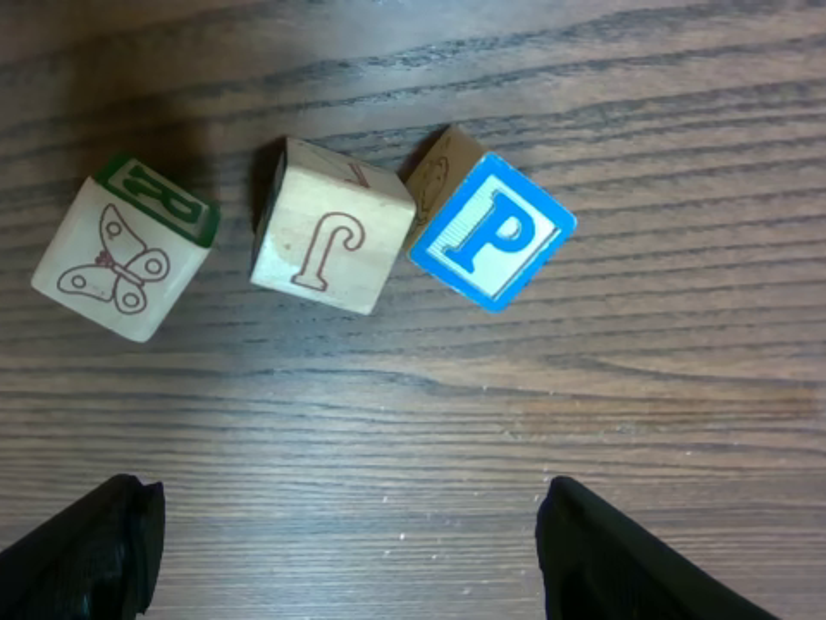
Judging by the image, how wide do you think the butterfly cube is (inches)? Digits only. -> 1.1
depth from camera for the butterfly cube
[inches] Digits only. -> 4.8
